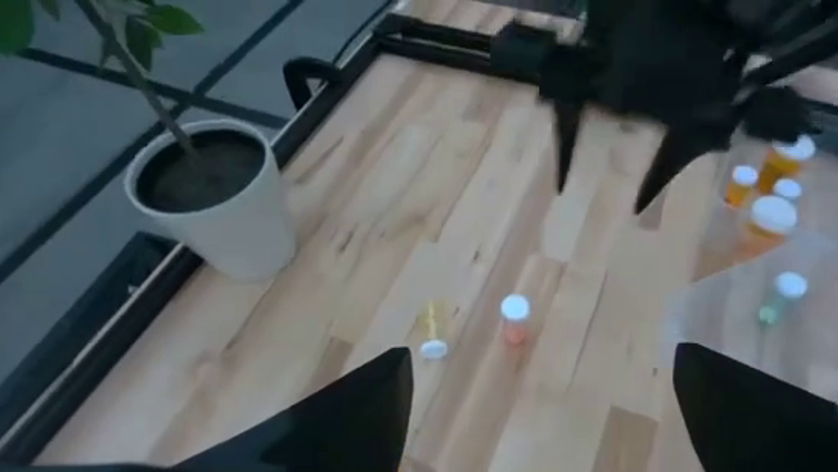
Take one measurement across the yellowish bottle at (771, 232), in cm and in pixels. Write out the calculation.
Physical span ≈ 3.9 cm
Opposite edges: (747, 224), (785, 237)
Span in the image = sqrt((785 - 747)^2 + (237 - 224)^2) = 40 px
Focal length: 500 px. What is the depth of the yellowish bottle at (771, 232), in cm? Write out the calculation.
Depth = focal length * physical span / span in the image = 500 * 3.9 / 40 = 48.8 cm
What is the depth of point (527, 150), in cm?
67.8
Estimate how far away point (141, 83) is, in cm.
39.7
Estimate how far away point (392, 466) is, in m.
0.092
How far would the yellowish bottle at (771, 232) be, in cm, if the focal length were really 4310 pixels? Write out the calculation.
Depth = focal length * physical span / span in the image = 4310 * 3.9 / 40 = 420.2 cm
